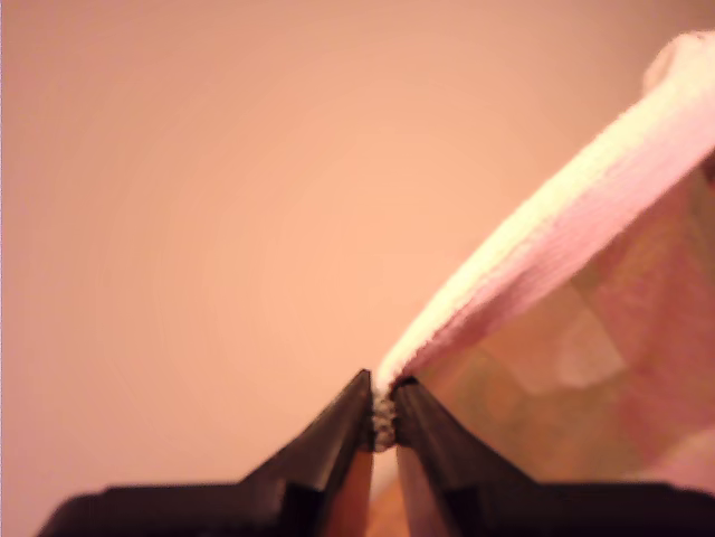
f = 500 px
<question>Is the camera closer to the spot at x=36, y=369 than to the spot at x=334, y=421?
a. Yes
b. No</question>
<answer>b</answer>
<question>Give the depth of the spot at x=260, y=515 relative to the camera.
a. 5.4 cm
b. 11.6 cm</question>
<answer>a</answer>
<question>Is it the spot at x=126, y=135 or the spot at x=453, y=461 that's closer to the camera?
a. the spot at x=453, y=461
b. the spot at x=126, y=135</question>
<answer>a</answer>
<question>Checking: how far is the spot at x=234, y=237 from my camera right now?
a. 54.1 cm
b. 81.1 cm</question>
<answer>a</answer>
